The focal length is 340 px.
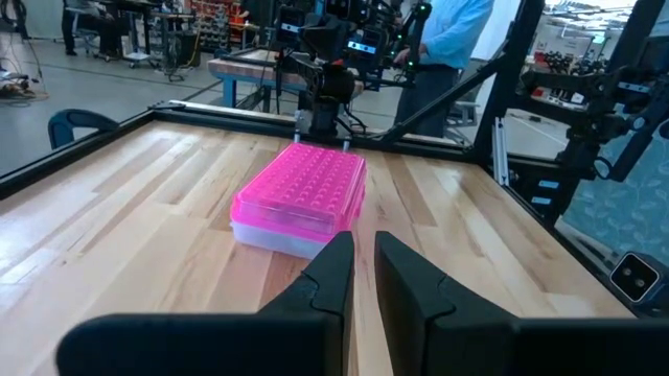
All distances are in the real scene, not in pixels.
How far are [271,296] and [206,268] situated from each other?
0.074 meters

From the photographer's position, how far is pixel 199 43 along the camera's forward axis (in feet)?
13.734

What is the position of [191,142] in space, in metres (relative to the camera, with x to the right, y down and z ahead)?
(-0.275, -0.092, 0.639)

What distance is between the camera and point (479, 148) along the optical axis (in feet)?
2.529

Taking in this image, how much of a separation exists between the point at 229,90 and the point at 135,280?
51.48 inches

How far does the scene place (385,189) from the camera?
22.74 inches

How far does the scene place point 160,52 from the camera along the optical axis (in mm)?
4240

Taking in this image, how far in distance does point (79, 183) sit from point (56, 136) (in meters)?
0.190

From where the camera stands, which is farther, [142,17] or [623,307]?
[142,17]

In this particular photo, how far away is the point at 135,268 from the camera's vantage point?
0.319 metres

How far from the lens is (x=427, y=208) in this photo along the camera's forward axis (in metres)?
0.535

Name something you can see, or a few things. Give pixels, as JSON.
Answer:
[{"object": "person", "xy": [450, 30]}]

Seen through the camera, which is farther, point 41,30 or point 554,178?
point 41,30

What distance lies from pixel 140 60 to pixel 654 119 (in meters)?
4.967

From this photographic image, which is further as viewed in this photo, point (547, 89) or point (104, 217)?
point (547, 89)

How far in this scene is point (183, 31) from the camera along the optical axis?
410.1 cm

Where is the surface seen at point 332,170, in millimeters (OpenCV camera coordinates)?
(-5, -27, 448)

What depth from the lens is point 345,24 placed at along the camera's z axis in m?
0.494
